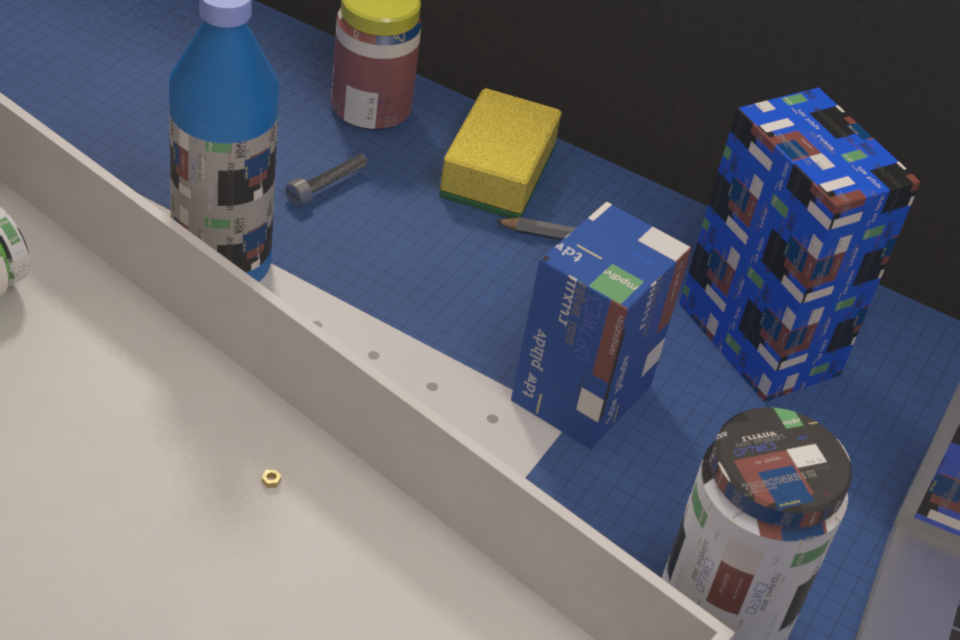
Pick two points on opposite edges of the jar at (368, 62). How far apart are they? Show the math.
Physical size ≈ 5.9 cm
Endpoints: (334, 60), (416, 66)
Apparent size = √((416 - 334)² + (66 - 60)²) = 82 px
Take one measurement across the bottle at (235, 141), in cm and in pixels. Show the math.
Physical size ≈ 6.4 cm
Endpoints: (170, 141), (276, 141)
Apparent size = 276 - 170 = 106 px
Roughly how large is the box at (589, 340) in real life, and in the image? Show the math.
Physical size ≈ 14.1 cm
Endpoints: (563, 432), (627, 213)
Apparent size = √((627 - 563)² + (432 - 213)²) = 228 px
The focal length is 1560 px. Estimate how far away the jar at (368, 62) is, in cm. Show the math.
Distance from the camera = focal length × physical size / apparent size = 1560 × 5.9 / 82 = 112.2 cm
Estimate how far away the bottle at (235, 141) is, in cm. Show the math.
Distance from the camera = focal length × physical size / apparent size = 1560 × 6.4 / 106 = 94.2 cm
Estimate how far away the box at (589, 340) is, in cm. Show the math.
Distance from the camera = focal length × physical size / apparent size = 1560 × 14.1 / 228 = 96.5 cm
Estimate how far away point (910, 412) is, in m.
1.025
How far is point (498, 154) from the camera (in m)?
1.107
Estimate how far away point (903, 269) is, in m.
1.217
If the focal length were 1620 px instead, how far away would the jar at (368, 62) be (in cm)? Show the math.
Distance from the camera = focal length × physical size / apparent size = 1620 × 5.9 / 82 = 116.6 cm
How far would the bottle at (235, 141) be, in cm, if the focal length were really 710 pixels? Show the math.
Distance from the camera = focal length × physical size / apparent size = 710 × 6.4 / 106 = 42.9 cm
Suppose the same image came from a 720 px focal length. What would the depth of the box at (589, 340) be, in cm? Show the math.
Distance from the camera = focal length × physical size / apparent size = 720 × 14.1 / 228 = 44.5 cm
